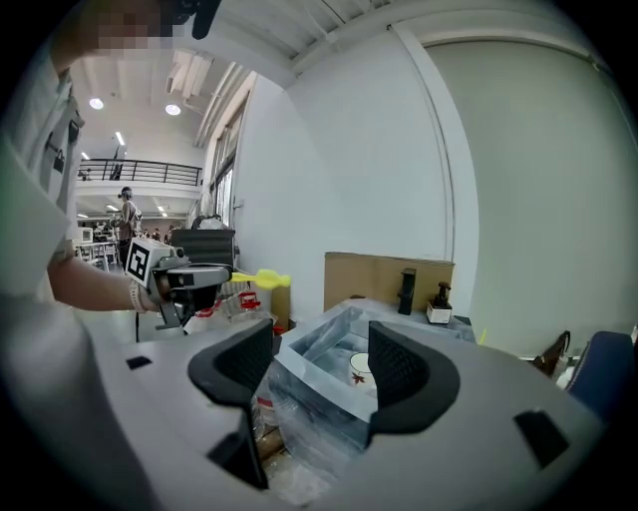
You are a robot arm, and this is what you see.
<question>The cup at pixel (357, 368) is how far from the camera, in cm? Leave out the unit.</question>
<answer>29.8</answer>
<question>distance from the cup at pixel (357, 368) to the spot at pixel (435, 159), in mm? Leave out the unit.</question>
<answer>807</answer>
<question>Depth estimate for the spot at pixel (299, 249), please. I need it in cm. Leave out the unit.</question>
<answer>103.0</answer>
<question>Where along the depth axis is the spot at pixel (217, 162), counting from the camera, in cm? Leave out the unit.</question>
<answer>389.4</answer>
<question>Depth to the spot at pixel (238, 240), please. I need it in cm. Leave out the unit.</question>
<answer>177.1</answer>
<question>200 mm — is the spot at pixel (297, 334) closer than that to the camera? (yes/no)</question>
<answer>no</answer>
